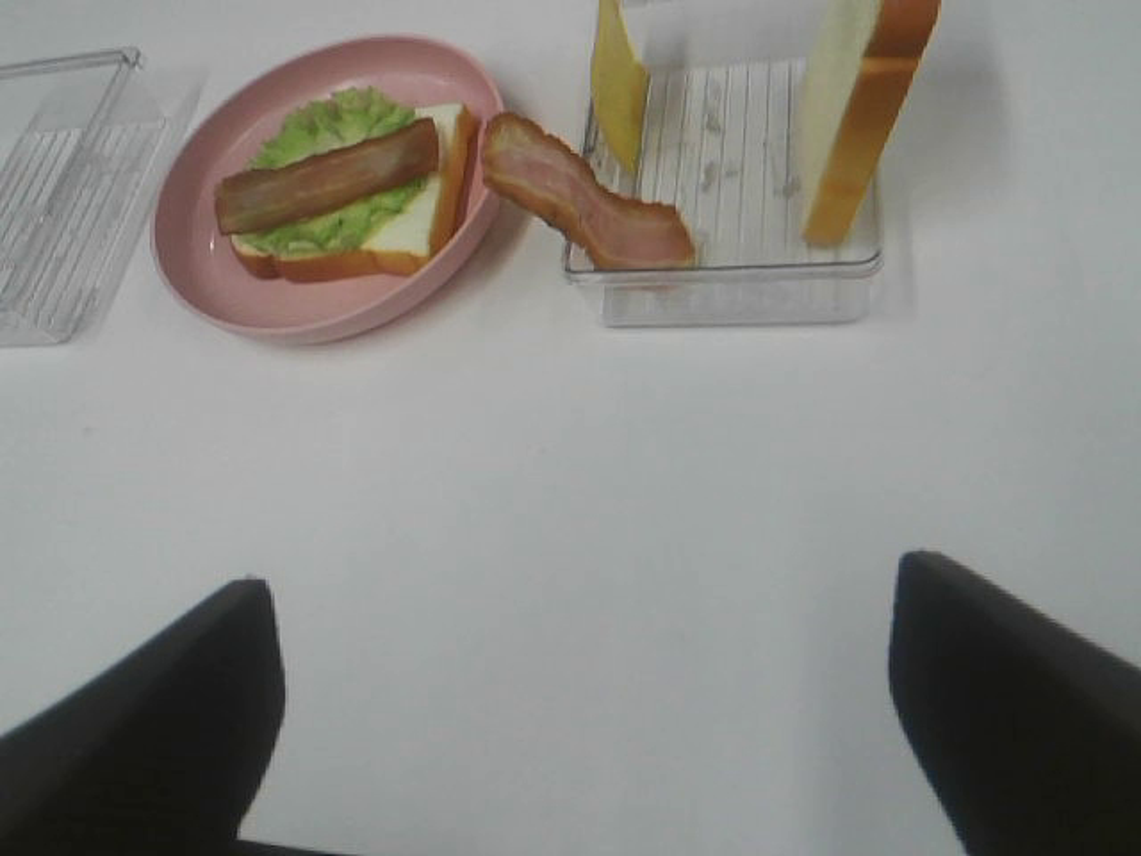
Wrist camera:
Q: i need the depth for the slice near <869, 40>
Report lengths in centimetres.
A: 31.8 cm
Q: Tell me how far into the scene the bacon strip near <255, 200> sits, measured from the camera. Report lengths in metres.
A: 0.468 m
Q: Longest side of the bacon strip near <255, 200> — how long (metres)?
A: 0.122 m
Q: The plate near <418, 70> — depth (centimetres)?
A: 52.4 cm
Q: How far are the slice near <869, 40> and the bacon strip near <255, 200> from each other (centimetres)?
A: 31.0 cm
